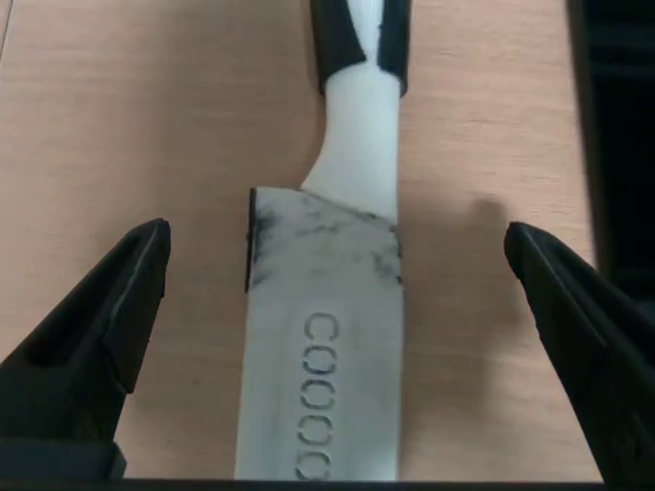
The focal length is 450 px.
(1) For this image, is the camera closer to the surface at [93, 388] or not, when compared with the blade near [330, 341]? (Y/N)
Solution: Y
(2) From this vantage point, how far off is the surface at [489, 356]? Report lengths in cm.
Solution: 15.6cm
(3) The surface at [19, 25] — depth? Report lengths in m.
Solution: 0.174m
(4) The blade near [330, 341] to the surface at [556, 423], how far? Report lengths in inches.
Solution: 3.4in
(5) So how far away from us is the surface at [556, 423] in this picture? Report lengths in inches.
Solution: 6.0in
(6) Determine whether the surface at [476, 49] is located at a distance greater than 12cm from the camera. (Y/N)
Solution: Y
